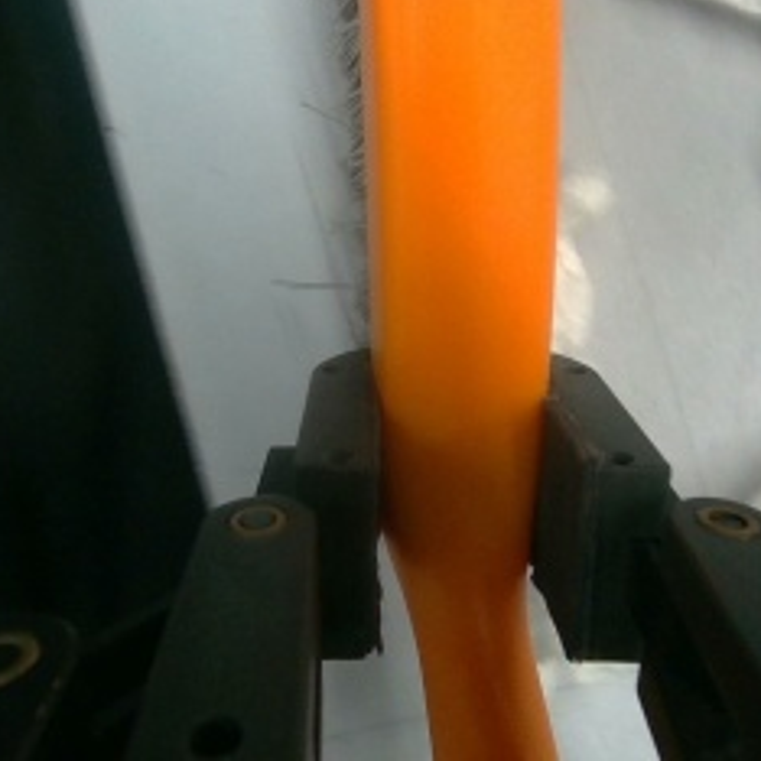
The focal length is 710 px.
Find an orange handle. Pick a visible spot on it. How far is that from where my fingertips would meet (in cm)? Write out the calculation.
Where the fingertips would meet: pixel (441, 411), depth ~ 11.2 cm
Orange handle: pixel (460, 37), depth ~ 7.8 cm
Forward = object depth - fingertip depth = 7.8 - 11.2 = -3.4 cm
Right of the fingertips ~ -0.1 cm
Down from the fingertips ~ -4.3 cm
Total distance = sqrt(forward**2 + right**2 + down**2) = sqrt((-3.4)**2 + (-0.1)**2 + (-4.3)**2) = 5.5 cm
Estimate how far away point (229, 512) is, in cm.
7.3
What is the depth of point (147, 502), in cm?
17.6
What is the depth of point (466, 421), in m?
0.087
